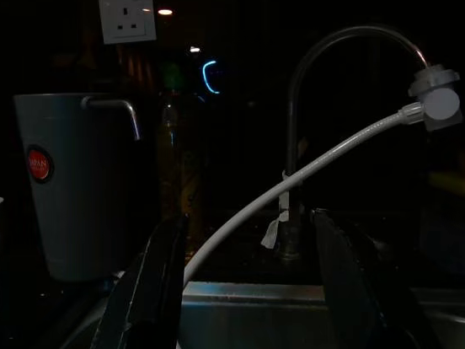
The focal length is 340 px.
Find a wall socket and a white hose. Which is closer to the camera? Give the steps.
Wall socket: at (126, 3), depth ≈ 49.9 cm
White hose: at (399, 118), depth ≈ 32.9 cm
Compare the depths: 32.9 < 49.9
Closer to the camera: white hose
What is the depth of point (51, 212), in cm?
42.3
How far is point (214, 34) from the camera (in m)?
0.495
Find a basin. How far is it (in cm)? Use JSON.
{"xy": [243, 330], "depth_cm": 44.0}
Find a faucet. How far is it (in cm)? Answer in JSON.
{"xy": [289, 229], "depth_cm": 44.6}
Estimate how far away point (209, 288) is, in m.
0.457
